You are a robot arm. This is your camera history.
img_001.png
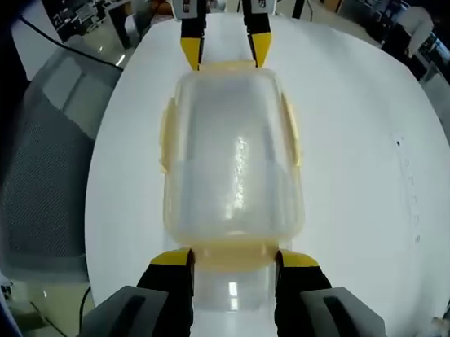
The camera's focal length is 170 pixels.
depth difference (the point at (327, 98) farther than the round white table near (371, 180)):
0.053 m
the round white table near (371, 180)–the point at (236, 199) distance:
0.221 m
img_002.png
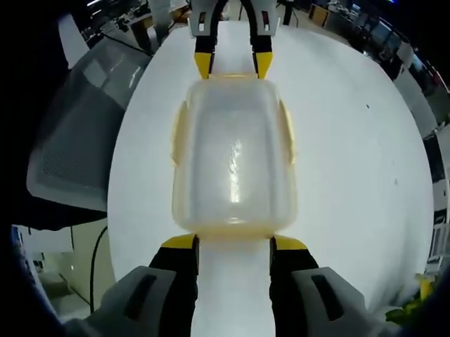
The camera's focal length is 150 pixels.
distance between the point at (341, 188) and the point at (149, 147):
0.314 m
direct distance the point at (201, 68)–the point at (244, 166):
0.133 m
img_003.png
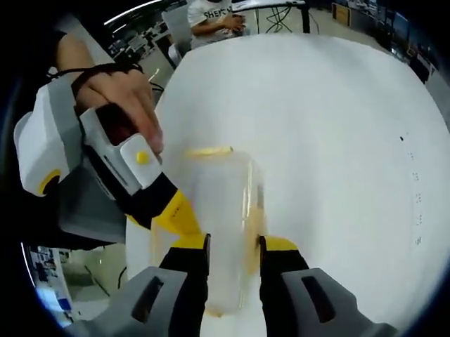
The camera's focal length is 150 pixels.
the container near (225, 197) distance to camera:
0.209 m
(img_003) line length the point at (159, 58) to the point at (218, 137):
3.034 m
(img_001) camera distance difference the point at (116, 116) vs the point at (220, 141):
0.058 m
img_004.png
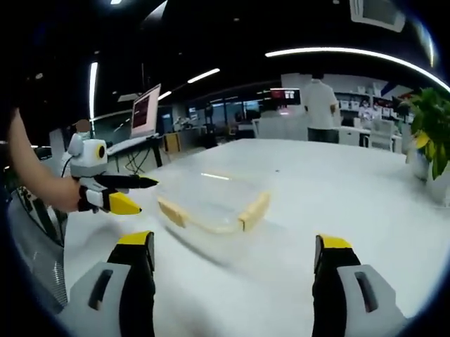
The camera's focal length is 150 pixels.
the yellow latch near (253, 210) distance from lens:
0.153 m
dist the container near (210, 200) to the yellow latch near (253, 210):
0.179 m
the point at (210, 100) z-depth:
5.088 m
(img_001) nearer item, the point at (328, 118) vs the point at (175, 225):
the point at (175, 225)
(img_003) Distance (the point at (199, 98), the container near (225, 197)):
0.230 m
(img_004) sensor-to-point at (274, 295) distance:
0.110 m
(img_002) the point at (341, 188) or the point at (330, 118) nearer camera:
the point at (341, 188)
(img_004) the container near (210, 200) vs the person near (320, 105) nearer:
the container
